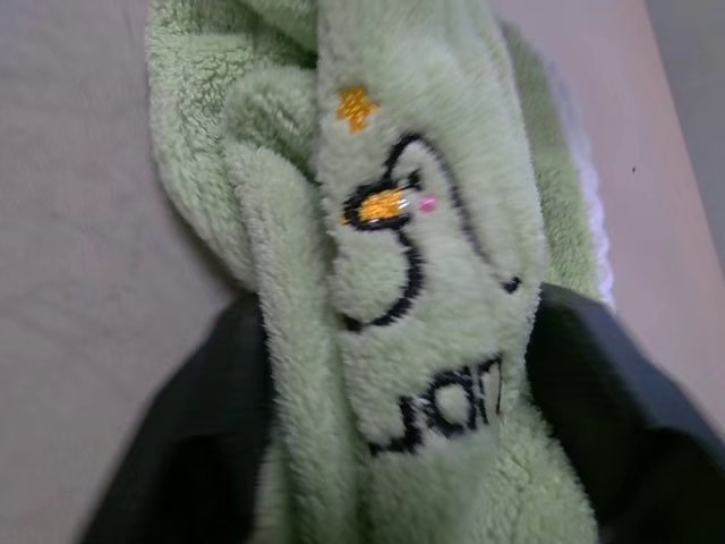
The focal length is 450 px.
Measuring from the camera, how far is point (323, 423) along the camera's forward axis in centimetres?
6.8

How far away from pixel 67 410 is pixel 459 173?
0.080 meters

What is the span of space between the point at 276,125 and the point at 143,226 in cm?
3.4

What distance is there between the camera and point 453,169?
0.246ft

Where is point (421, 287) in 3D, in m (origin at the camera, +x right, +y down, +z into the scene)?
(0.010, 0.002, 0.068)

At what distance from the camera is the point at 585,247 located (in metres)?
0.118

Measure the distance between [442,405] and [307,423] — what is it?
21mm

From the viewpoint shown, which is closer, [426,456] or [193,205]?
[426,456]

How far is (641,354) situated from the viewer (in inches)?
2.74

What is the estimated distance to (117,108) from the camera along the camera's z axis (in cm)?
9.3

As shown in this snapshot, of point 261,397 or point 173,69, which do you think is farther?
point 173,69

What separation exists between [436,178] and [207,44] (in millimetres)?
60

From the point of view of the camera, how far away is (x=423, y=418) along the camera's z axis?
0.065 metres

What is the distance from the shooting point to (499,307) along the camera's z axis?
74 millimetres

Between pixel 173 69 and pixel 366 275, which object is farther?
pixel 173 69

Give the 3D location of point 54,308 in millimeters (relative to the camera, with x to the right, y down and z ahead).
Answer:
(-55, 7, 81)

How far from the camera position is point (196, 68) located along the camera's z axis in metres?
0.094

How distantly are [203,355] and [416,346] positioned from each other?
0.033 metres

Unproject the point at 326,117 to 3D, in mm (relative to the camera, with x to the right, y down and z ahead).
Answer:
(-5, -25, 72)

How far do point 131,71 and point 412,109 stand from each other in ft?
0.208

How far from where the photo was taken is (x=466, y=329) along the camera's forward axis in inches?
2.72
